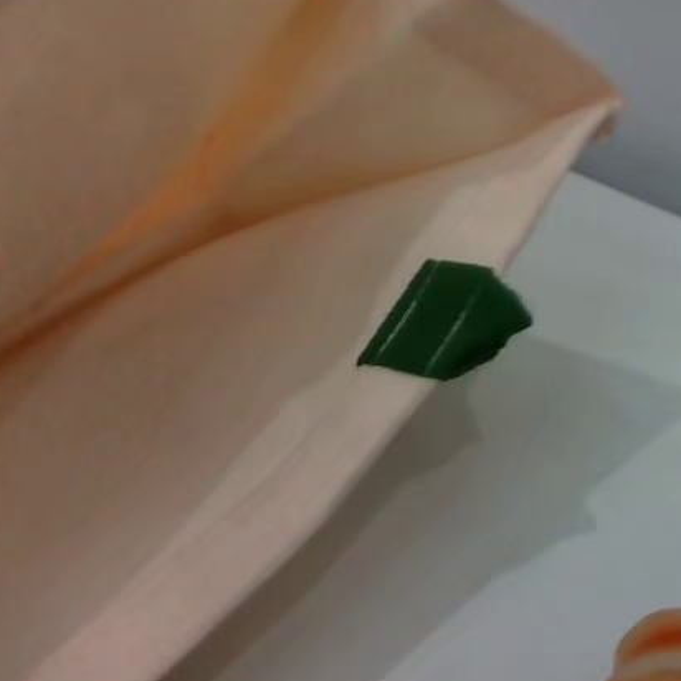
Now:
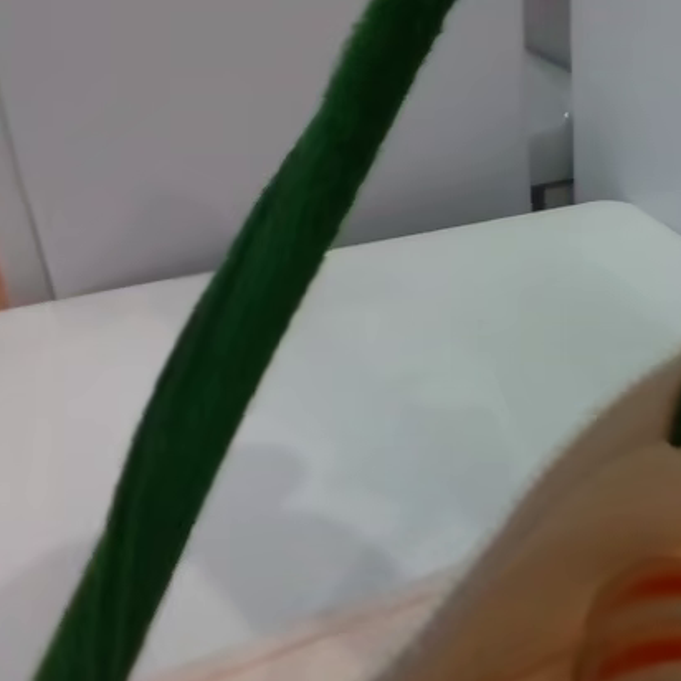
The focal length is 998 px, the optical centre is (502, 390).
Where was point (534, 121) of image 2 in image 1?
out of view
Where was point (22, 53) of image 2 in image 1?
out of view
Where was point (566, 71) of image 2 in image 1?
out of view
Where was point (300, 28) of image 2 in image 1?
out of view
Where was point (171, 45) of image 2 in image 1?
out of view
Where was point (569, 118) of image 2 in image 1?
out of view
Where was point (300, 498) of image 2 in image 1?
out of view
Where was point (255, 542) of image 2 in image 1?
out of view
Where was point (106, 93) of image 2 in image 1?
out of view
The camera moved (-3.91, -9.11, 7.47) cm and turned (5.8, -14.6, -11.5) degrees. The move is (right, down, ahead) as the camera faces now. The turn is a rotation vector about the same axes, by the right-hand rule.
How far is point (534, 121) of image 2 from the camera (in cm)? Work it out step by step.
Same point in image 1: out of view, so can't triangulate
Depth: about 81.5 cm
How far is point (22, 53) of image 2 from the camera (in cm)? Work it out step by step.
Same point in image 1: out of view, so can't triangulate
Depth: about 61.2 cm
